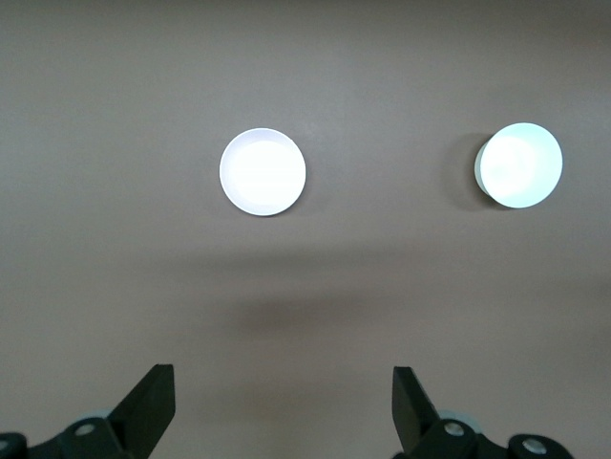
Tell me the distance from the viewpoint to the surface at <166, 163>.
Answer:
about 548 millimeters
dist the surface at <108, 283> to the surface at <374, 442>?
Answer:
about 509 millimeters
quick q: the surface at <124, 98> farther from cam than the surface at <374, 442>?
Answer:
no
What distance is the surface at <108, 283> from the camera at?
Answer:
about 571 millimeters
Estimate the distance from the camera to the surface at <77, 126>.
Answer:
about 535 millimeters
